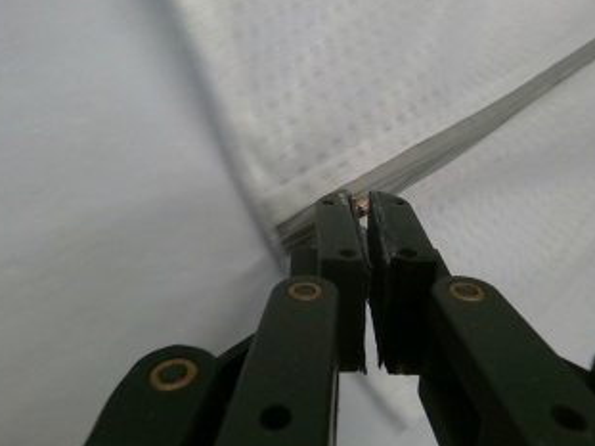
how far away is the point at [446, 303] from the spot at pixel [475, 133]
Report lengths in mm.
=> 128 millimeters
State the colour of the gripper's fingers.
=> Black
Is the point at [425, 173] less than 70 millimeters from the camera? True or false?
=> False
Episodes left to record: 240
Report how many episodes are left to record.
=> 240 episodes
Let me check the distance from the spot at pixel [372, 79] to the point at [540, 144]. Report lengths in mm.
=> 97 millimeters
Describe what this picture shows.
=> A black two-fingered gripper is positioned at a grey strip running across a white, textured, fabric-like item on a pale surface.
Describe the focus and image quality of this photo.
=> Soft and somewhat blurry
